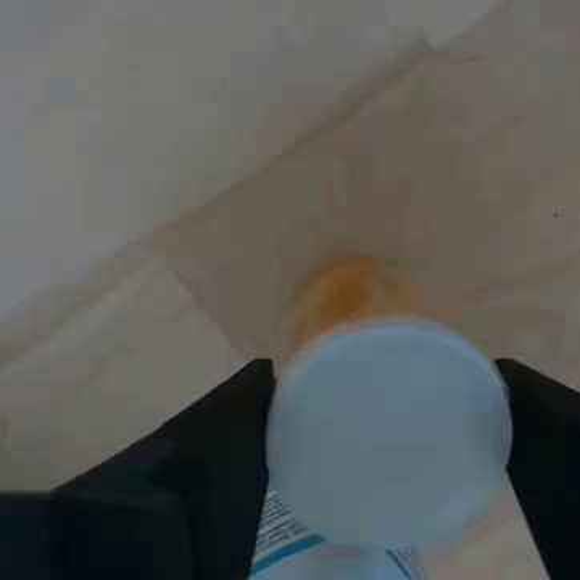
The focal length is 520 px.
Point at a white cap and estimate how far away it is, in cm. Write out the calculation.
Position in the image: (389, 442)
Edges: (268, 433), (509, 433)
Size in the image = 509 - 268 = 241 px
True size ~ 4.0 cm
Distance from the camera = focal length * true size / size in the image = 520 * 4.0 / 241 = 8.6 cm
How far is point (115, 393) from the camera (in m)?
0.151
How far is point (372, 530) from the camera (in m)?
0.091
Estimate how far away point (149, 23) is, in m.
0.123
